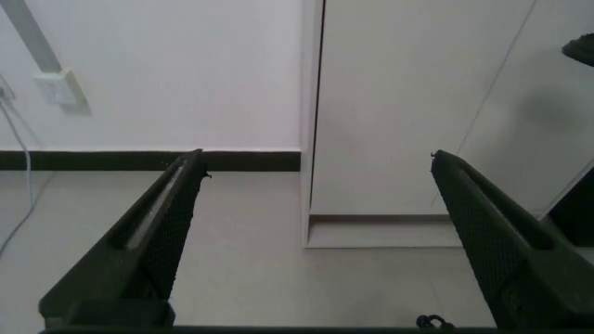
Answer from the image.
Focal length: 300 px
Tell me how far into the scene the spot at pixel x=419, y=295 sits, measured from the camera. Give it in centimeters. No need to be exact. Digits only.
58

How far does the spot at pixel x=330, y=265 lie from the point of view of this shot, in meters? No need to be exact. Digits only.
0.63

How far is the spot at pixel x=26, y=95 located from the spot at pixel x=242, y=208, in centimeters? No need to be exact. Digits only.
53

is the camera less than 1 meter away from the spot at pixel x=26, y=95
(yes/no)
Yes

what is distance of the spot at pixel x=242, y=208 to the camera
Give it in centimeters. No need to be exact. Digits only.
72

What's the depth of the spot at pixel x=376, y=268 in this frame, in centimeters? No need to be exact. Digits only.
62

